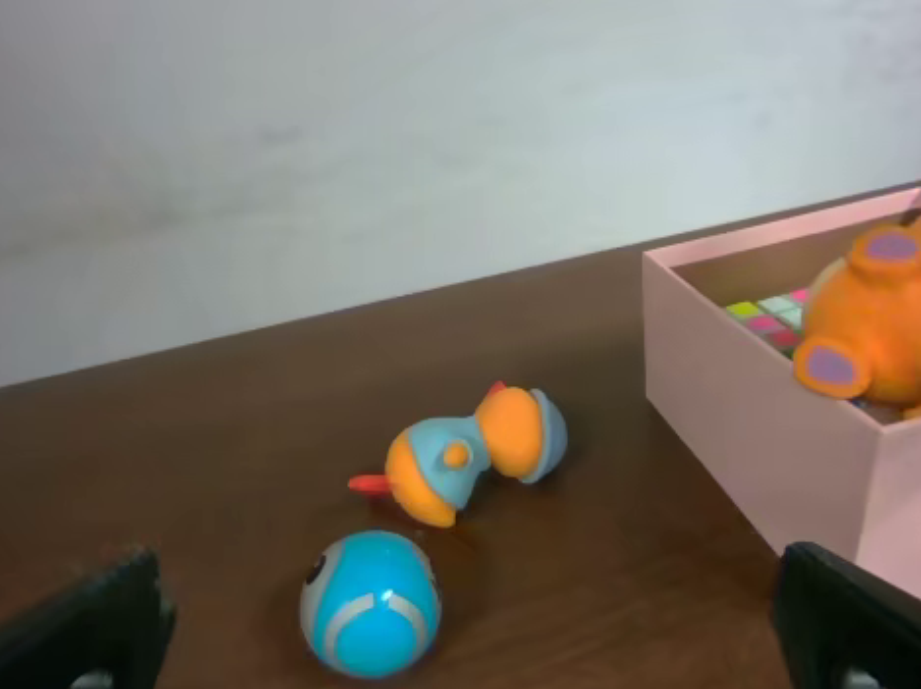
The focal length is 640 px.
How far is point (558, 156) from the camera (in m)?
0.597
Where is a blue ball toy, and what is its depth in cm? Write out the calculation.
Position in the image: (368, 595)
Edge pixels: (301, 604), (438, 604)
Size in the image = 438 − 301 = 137 px
Real size ≈ 5.6 cm
Depth = focal length × real size ÷ size in the image = 640 × 5.6 ÷ 137 = 26.2 cm
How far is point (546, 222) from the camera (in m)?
0.625
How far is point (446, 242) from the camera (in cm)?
61.5
